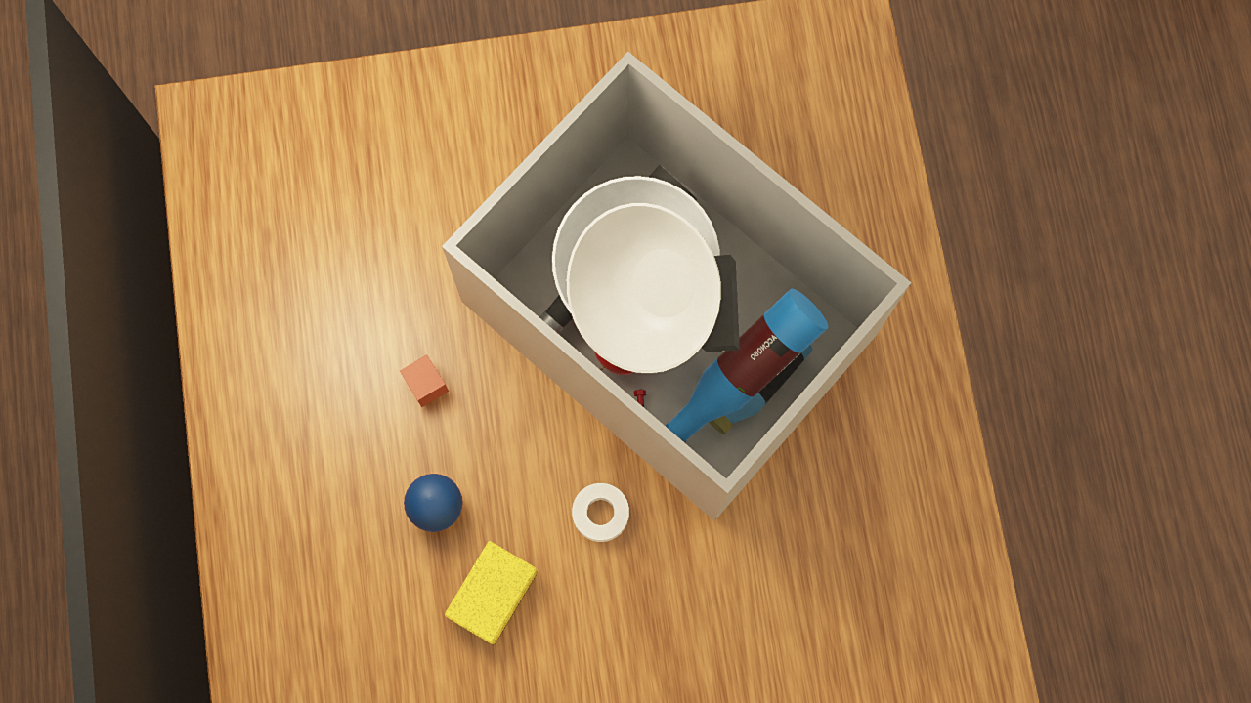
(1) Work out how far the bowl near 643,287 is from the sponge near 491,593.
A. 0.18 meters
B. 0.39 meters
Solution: B
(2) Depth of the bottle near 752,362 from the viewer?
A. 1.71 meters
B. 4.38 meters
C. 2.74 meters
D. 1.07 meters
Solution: A
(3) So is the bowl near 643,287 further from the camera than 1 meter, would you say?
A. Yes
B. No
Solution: A
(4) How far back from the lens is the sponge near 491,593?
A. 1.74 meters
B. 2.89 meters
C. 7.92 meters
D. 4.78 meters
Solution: A
